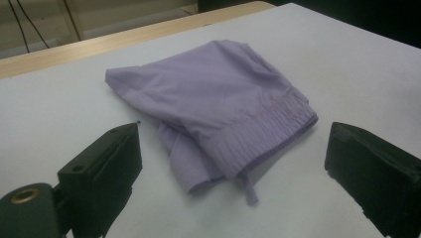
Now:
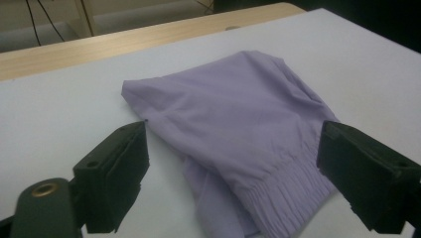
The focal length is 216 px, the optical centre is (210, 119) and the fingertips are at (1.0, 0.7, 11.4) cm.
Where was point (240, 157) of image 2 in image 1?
[203, 115]
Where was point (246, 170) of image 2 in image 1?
[207, 123]
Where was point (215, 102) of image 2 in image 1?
[186, 79]
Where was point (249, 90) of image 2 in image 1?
[218, 71]
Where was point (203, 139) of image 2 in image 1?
[172, 105]
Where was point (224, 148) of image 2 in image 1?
[190, 110]
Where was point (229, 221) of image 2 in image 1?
[196, 166]
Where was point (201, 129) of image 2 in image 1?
[171, 99]
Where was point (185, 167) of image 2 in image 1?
[159, 130]
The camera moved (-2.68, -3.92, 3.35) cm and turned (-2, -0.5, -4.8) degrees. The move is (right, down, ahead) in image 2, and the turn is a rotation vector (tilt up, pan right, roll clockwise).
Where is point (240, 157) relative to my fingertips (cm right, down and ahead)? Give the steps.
Same point in image 1: (203, 115)
Lens distortion: small
Without the rotation = (203, 115) rotated by (2, 0.5, 4.8) degrees = (206, 107)
Parallax in y = 107 - 157 = -50 px
Pixels from centre = 107 - 119 = -12 px
Depth = (focal length × move down - pixels from centre × move ahead) / parallax = (216 × (-3.92) - (-12) × 3.35) / (-50) = (-846.72 - (-40.2)) / (-50) = -806.52 / (-50) = 16.1 cm
Right of the camera = (x - centre x) × depth / focal length = (240 - 210) × 16.1 / 216 = 2.2 cm
Down from the camera = (y - centre y) × depth / focal length = (157 - 119) × 16.1 / 216 = 2.8 cm
Offset = (right, down, depth) - fingertips = (2.2, 2.8, 16.1) - (1.0, 0.7, 11.4) = (1.2, 2.1, 4.7) cm
Is that point where the fingertips would close? no
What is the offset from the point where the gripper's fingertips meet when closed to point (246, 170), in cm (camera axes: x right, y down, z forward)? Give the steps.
Same point in image 1: (207, 123)
Lens distortion: small
Without the rotation = (207, 123) rotated by (2, 0.5, 4.8) degrees = (209, 115)
Parallax in y = 115 - 170 = -55 px
Pixels from centre = 115 - 119 = -4 px
Depth = (focal length × move down - pixels from centre × move ahead) / parallax = (216 × (-3.92) - (-4) × 3.35) / (-55) = (-846.72 - (-13.4)) / (-55) = -833.32 / (-55) = 15.2 cm
Right of the camera = (x - centre x) × depth / focal length = (246 - 210) × 15.2 / 216 = 2.5 cm
Down from the camera = (y - centre y) × depth / focal length = (170 - 119) × 15.2 / 216 = 3.6 cm
Offset = (right, down, depth) - fingertips = (2.5, 3.6, 15.2) - (1.0, 0.7, 11.4) = (1.5, 2.9, 3.8) cm
Is that point where the fingertips would close? no
